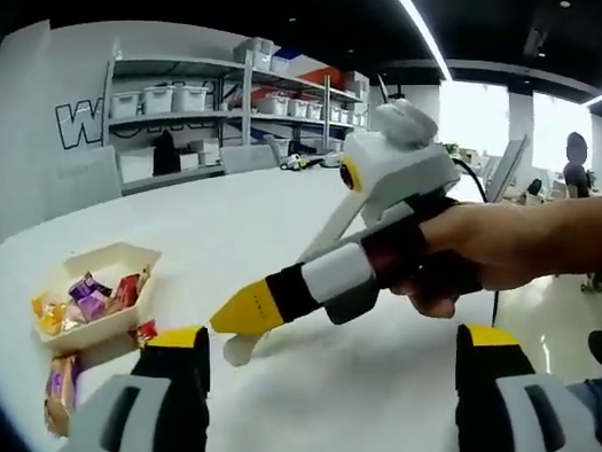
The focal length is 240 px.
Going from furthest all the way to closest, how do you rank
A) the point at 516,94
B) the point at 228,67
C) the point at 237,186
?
the point at 516,94 > the point at 228,67 > the point at 237,186

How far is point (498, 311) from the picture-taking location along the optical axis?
177 millimetres

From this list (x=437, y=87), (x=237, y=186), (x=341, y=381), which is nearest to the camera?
(x=341, y=381)

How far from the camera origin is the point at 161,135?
2.192m

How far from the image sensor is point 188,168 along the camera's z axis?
2.338 metres

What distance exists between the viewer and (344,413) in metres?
0.117

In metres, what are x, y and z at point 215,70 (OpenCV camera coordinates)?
(-1.034, -1.731, 2.209)

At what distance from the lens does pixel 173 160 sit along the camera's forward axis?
7.288 feet

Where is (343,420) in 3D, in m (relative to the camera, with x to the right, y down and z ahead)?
(0.021, 0.120, 0.111)

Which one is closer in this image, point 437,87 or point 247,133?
point 247,133

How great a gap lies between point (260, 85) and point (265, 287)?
3.570 metres

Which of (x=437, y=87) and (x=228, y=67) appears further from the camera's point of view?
(x=437, y=87)

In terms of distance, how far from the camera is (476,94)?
3.675m

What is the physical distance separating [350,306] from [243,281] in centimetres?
17.8

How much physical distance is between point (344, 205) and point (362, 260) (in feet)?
0.197

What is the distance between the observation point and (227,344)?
13.2 centimetres

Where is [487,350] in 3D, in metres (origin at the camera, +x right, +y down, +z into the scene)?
(0.072, 0.051, 0.065)

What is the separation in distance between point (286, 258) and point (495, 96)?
5.901 meters

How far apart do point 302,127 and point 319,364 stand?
13.072 feet

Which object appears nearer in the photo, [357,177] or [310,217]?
[357,177]

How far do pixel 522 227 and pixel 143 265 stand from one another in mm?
396

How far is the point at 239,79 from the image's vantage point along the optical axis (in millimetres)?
2695

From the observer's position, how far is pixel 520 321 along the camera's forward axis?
0.502 ft
